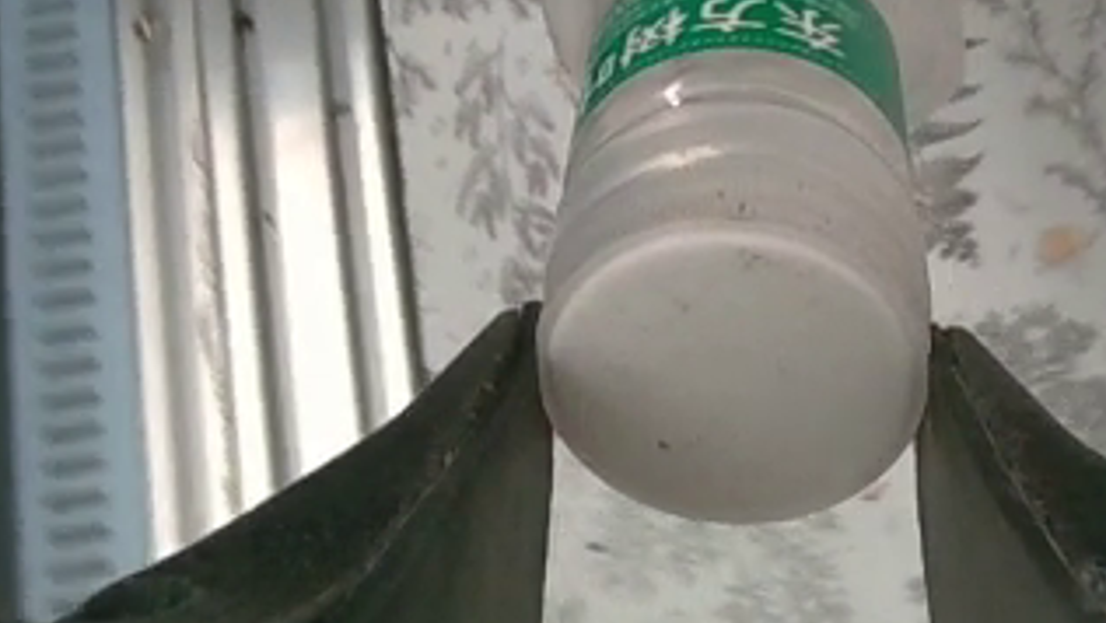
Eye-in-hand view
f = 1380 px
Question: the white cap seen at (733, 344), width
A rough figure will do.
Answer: Measured across, the white cap seen at (733, 344) comes to 0.04 m.

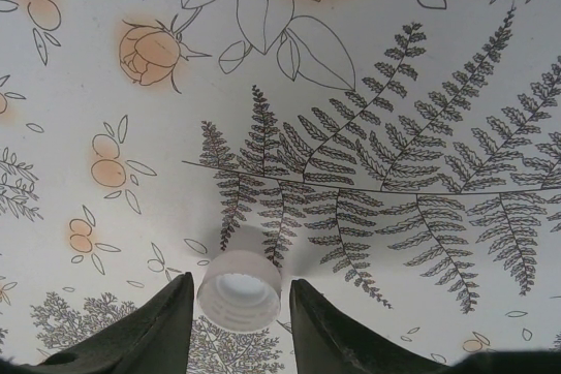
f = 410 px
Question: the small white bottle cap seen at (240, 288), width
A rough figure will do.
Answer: Measured across, the small white bottle cap seen at (240, 288) comes to 0.03 m.

